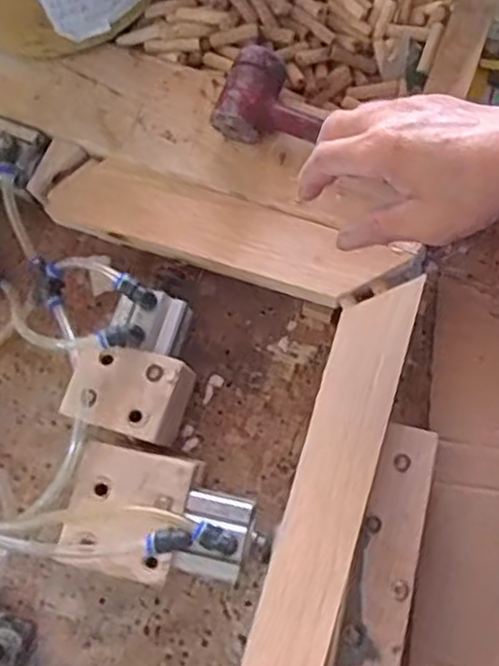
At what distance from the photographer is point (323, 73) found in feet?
2.020

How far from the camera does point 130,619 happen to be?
1.850ft

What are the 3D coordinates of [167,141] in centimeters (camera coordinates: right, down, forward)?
(-6.9, -16.3, 57.4)

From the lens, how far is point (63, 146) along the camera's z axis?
59.7cm

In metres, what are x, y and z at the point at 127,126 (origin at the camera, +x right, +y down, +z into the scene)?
(-0.104, -0.178, 0.580)

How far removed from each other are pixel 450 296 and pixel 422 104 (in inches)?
8.87

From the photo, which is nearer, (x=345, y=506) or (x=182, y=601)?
(x=345, y=506)

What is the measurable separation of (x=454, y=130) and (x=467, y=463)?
0.933 feet

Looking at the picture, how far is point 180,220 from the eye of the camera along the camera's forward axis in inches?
22.37

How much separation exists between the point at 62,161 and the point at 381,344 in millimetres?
316

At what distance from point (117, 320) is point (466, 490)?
0.990ft

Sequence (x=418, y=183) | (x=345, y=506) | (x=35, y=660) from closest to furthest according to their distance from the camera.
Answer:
(x=418, y=183)
(x=345, y=506)
(x=35, y=660)

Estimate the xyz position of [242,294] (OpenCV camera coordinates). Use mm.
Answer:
(-5, -36, 606)

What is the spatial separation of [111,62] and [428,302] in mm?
349

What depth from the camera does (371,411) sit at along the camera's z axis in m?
0.512

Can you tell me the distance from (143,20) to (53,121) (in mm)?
125

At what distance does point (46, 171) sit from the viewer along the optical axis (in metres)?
0.600

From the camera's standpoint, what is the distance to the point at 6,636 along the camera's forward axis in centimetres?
54.4

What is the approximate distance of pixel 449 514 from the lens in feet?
1.806

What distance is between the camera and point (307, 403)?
1.919ft

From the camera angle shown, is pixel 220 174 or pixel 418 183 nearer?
pixel 418 183

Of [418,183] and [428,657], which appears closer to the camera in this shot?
[418,183]

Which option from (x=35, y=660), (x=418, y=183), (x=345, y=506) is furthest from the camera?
(x=35, y=660)
